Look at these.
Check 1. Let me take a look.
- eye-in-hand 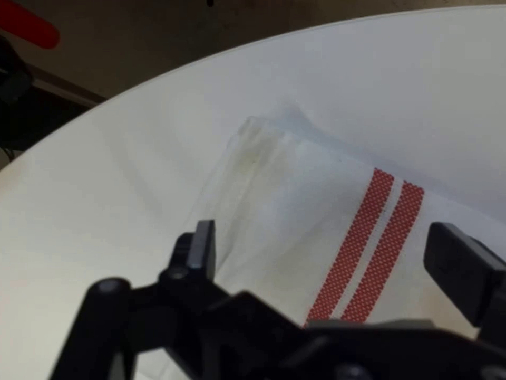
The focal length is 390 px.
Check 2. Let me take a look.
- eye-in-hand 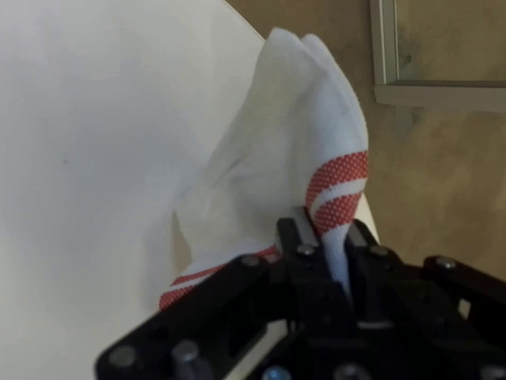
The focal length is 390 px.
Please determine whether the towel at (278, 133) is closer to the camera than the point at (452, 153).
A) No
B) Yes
B
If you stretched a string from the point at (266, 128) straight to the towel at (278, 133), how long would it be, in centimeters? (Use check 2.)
0.7 centimeters.
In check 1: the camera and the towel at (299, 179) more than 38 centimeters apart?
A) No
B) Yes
A
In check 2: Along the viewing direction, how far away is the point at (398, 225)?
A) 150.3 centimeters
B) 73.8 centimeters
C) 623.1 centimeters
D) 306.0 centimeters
A
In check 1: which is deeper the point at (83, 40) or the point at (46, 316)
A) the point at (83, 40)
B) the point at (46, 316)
A
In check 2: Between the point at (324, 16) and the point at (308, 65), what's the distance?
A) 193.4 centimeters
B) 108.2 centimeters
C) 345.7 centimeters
B
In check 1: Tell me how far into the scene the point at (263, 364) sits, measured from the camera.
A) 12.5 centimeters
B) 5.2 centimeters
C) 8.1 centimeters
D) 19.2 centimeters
C
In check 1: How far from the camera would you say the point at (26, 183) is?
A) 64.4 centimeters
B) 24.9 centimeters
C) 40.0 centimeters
B
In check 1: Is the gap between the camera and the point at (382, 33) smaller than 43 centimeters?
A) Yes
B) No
A
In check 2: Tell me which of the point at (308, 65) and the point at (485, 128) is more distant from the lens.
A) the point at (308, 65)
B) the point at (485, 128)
B
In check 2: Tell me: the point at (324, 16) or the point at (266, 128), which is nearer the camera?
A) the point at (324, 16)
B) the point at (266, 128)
B
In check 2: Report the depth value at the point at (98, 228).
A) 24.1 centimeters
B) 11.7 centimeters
A
